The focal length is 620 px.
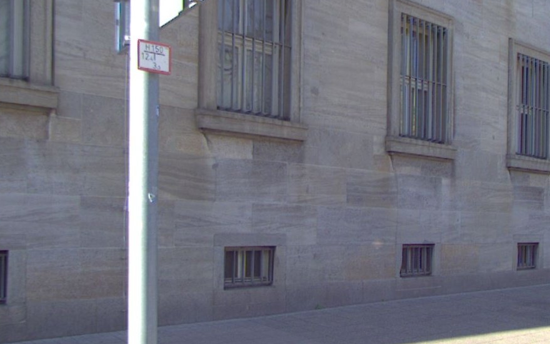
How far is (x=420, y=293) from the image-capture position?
10.0 metres

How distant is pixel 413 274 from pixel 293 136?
10.9 ft

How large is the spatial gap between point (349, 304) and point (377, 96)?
123 inches

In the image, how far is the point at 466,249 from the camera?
10851 millimetres

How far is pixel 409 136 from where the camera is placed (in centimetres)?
989

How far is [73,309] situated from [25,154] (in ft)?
5.39

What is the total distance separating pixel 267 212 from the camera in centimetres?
835

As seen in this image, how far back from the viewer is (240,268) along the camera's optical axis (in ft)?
27.2

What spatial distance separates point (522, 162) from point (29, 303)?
9155 millimetres

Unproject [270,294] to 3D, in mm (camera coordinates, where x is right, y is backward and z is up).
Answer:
(-56, -8284, -1590)

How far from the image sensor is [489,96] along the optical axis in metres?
11.4

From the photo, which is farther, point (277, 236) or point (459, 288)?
point (459, 288)

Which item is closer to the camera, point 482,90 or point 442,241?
point 442,241

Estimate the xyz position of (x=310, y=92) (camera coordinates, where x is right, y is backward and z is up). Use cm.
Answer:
(52, -889, 108)

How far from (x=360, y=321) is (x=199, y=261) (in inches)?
85.6

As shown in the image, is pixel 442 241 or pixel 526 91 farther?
pixel 526 91

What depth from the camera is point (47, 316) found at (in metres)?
6.61

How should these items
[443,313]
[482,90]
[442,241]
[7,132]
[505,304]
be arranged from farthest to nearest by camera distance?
[482,90], [442,241], [505,304], [443,313], [7,132]

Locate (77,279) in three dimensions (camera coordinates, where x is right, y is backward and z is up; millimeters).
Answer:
(-2118, -6837, -1132)

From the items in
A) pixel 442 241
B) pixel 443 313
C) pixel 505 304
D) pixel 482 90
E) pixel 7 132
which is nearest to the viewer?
pixel 7 132

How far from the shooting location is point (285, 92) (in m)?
8.75

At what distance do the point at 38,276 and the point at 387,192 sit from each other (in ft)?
17.4

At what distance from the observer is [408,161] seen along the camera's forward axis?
32.9 feet
